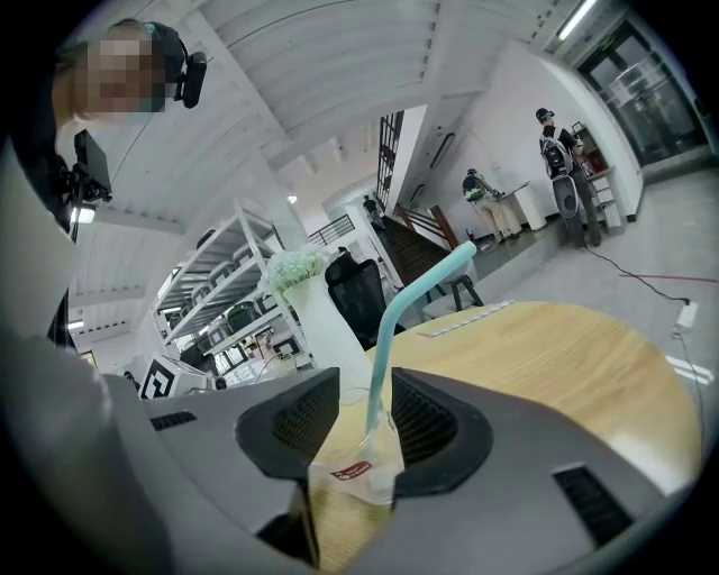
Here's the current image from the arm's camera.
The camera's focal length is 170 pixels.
1. How much distance separates the camera from the teal straw at (x=387, y=336)?
Estimated at 0.1 m.
2. Between the spot at (x=449, y=180) and the teal straw at (x=387, y=336), how far is it?
They're about 5.1 m apart.
3. quick q: the spot at (x=305, y=204) under 10 m from the cam?
Yes.
4. What's the spatial distance between the spot at (x=240, y=297) and the spot at (x=276, y=207)?
It's about 1.1 m.
5. Estimate depth: the spot at (x=235, y=253).
Approximately 1.3 m.
6. Is it the case that the spot at (x=449, y=180) is closer to the camera than the spot at (x=240, y=297)?
No.
7. Taking 1 m as the threshold, is the spot at (x=240, y=170) beyond it from the camera?
Yes.
